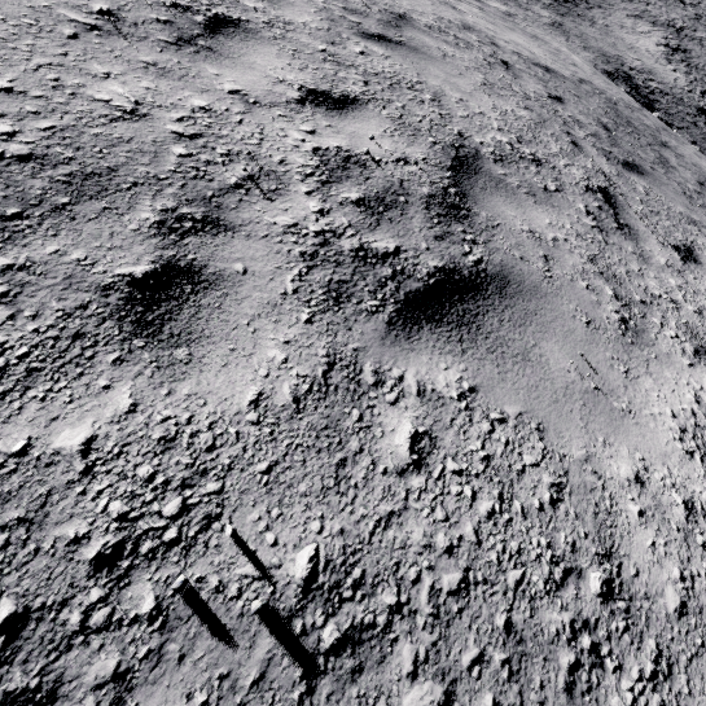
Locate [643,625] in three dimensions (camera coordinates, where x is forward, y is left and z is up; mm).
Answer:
(1490, -1032, -964)

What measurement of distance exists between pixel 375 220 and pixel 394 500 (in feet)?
5.14

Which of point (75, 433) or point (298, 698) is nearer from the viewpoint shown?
point (298, 698)

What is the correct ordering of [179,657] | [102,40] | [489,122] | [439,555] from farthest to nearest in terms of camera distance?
[489,122]
[102,40]
[439,555]
[179,657]

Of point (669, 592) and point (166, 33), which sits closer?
point (669, 592)

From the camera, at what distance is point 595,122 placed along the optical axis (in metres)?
7.12

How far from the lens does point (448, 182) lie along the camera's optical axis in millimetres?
3009

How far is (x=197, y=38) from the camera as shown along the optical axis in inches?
112

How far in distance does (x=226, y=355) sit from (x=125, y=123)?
4.71 feet

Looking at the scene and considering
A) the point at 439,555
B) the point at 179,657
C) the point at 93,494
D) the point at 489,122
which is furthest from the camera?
the point at 489,122

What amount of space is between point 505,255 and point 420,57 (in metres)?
3.58

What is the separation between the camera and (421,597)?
1268 millimetres

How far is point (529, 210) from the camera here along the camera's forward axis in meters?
3.33

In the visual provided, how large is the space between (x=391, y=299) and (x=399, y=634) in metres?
1.33

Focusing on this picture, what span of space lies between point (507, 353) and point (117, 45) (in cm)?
286

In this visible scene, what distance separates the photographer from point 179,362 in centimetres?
141

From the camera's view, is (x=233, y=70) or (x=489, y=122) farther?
(x=489, y=122)

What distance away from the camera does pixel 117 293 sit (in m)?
1.47

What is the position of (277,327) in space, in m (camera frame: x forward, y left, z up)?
(1.65, 0.30, 0.11)

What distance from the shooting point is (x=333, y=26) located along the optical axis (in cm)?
421

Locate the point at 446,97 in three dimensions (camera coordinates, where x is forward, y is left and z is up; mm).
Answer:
(4193, -965, 2635)

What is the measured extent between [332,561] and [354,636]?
0.19 m

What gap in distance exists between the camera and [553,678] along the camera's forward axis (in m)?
1.28
